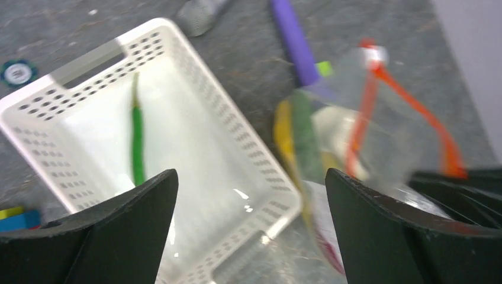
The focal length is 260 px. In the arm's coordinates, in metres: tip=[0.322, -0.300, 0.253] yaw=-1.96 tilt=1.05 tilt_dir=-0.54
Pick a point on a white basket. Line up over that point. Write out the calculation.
White basket: pixel (65, 124)
Going straight down, the gripper lands at: (212, 178)
Gap right in the image ≈ -0.195 m
Gap up in the image ≈ 0.071 m
Image right, in the arm's axes = (cos(yaw), sin(yaw)) = (cos(-1.96), sin(-1.96)) = (-0.379, -0.925)
Image up, in the arm's axes = (-sin(yaw), cos(yaw)) = (0.925, -0.379)
Move = gap right × image right + gap up × image up = -0.195 × (-0.379, -0.925) + 0.071 × (0.925, -0.379) = (0.140, 0.153) m
New position = tip + move = (0.322, -0.300) + (0.140, 0.153) = (0.462, -0.147) m
Length of the move = √(0.140² + 0.153²) = 0.207 m
Already lined up (within 0.02 m)? 0.207 ≥ 0.02, so no
